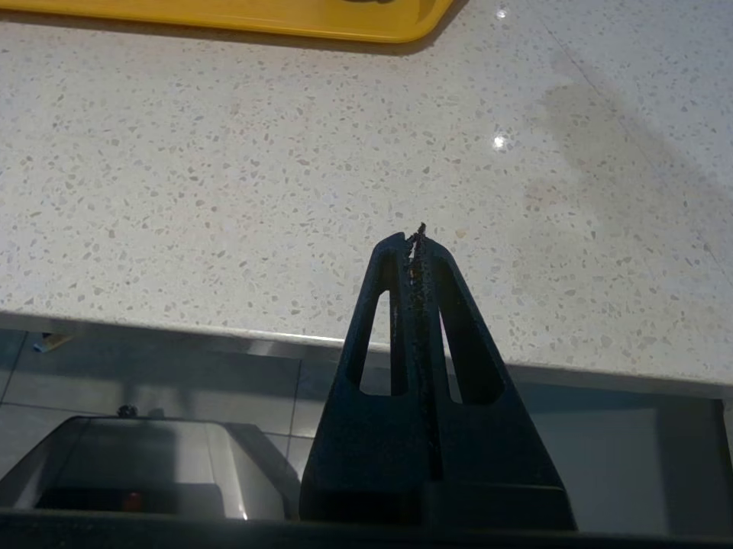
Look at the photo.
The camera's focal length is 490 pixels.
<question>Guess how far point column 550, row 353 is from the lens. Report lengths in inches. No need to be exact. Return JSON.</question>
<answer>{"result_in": 9}</answer>
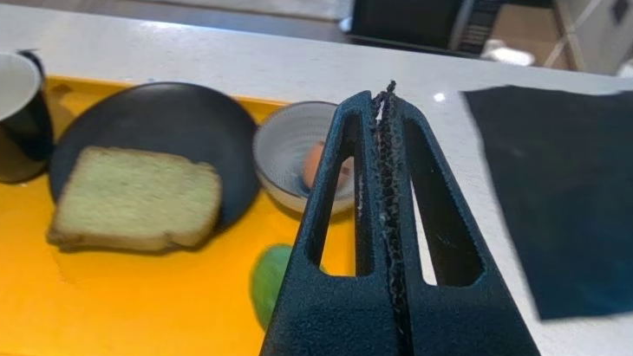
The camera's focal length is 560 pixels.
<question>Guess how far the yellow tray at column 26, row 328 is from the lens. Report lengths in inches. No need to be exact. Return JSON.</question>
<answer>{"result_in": 18}</answer>
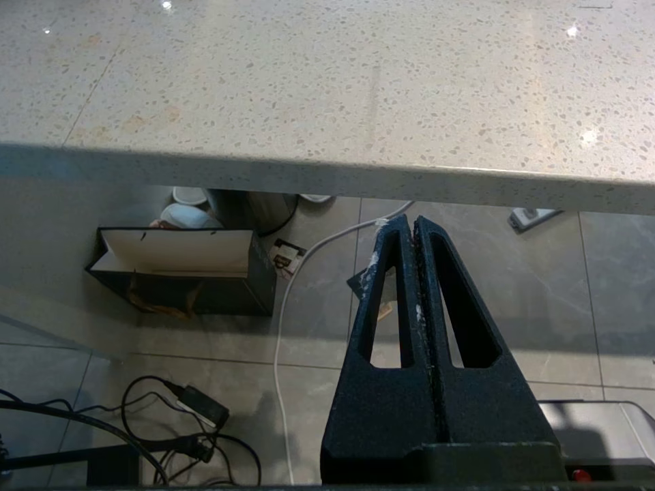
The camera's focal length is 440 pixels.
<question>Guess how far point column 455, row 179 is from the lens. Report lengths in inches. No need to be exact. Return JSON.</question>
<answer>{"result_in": 11}</answer>
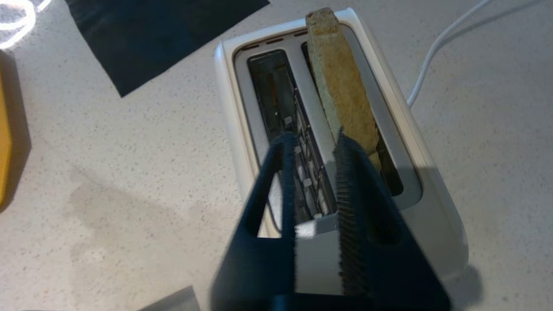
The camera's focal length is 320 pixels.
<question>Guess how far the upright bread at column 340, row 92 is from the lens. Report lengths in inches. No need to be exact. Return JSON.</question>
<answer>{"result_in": 6}</answer>
